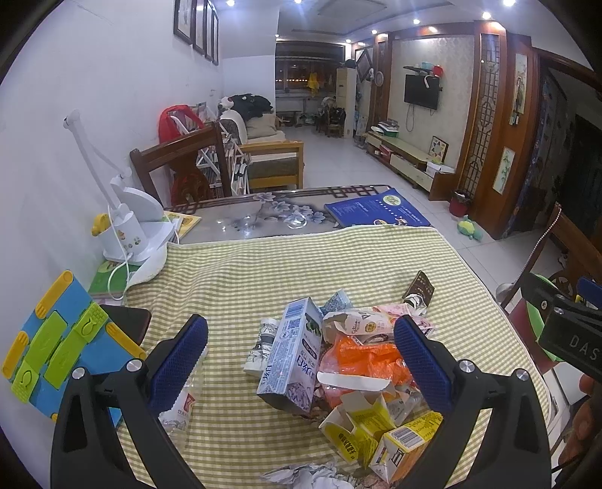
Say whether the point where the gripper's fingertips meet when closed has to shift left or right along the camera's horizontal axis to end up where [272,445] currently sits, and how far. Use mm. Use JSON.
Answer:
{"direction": "left", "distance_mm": 35}

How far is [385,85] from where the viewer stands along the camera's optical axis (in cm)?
297.8

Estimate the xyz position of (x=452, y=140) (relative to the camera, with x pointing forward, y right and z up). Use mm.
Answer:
(2114, 1816, 1379)

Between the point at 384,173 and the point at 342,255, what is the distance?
9.391 ft

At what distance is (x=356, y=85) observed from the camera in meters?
3.762

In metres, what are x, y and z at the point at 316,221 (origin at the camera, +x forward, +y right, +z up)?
(0.582, 0.039, 0.083)

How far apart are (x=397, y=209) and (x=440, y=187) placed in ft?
7.160

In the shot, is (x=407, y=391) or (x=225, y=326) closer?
(x=407, y=391)

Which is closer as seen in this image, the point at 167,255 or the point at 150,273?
the point at 150,273

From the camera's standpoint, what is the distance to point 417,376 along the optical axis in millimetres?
79

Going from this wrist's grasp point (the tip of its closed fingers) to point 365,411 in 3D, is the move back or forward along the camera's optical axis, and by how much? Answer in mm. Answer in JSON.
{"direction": "forward", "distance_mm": 43}

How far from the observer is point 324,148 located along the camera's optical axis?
373.8 centimetres

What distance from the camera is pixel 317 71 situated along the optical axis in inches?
178.76

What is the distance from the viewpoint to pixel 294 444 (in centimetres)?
21.3

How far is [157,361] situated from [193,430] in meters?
0.256

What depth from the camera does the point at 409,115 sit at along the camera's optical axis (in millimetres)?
2759

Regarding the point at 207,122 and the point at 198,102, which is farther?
the point at 198,102

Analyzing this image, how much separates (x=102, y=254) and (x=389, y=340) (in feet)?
2.074

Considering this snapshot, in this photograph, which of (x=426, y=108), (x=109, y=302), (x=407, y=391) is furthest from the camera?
(x=426, y=108)

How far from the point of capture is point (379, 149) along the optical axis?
3.195 meters

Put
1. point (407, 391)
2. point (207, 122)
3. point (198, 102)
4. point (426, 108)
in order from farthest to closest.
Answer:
point (426, 108) > point (198, 102) > point (207, 122) > point (407, 391)

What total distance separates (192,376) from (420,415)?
12.78 inches

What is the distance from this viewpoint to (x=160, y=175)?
29.26 inches

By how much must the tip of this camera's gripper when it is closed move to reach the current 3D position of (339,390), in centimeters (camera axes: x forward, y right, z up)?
(6.5, 3.7, -9.7)

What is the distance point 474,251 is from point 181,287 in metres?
2.186

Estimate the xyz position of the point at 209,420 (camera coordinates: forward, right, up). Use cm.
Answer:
(22.8, -12.1, -21.8)

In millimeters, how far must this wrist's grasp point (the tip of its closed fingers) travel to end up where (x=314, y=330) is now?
166
